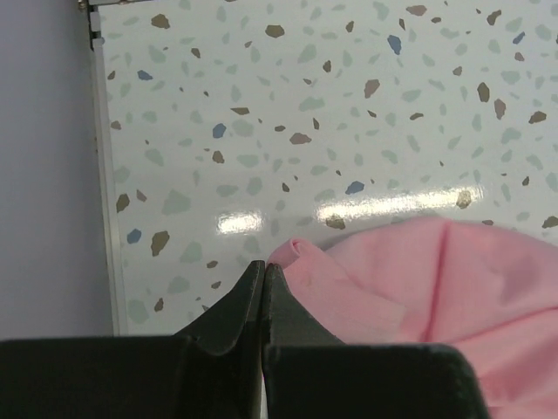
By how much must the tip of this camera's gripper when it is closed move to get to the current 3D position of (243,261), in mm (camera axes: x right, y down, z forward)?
(-31, 23, 181)

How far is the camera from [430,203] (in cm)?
33.6

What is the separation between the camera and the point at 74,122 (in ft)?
1.113

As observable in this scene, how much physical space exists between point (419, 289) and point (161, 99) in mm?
311

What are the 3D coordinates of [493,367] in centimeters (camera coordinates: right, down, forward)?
(19.1, 14.1, 30.7)

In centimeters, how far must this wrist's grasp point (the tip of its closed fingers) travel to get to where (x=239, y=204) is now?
19.0

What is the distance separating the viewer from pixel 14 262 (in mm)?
246

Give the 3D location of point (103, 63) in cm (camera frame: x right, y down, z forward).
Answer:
(-18.3, -15.0, 33.9)

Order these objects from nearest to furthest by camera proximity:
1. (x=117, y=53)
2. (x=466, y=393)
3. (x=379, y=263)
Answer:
(x=466, y=393), (x=379, y=263), (x=117, y=53)

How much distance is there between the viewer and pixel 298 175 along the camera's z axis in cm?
33.5

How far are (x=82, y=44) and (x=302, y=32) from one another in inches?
9.16

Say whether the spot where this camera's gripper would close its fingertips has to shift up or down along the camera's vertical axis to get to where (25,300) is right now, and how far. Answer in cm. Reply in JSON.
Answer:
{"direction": "down", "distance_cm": 4.2}

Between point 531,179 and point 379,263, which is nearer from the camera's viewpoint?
point 379,263

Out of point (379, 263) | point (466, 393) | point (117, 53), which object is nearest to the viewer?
point (466, 393)

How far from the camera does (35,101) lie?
289 mm

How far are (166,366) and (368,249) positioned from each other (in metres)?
0.302

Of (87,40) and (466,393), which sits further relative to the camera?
(87,40)

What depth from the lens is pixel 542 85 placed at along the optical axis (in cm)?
34.6

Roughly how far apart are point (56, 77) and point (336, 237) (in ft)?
1.011

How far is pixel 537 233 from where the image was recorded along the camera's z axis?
13.24 inches

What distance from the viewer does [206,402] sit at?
0.047 meters

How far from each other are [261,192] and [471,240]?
8.23 inches

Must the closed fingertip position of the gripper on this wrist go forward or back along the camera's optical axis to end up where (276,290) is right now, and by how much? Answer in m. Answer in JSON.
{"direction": "back", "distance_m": 0.041}

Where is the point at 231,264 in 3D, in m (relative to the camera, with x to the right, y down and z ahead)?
(-0.051, 0.050, 0.329)

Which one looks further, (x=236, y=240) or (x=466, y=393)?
(x=236, y=240)

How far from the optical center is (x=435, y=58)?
0.346 meters

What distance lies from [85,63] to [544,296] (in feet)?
1.671
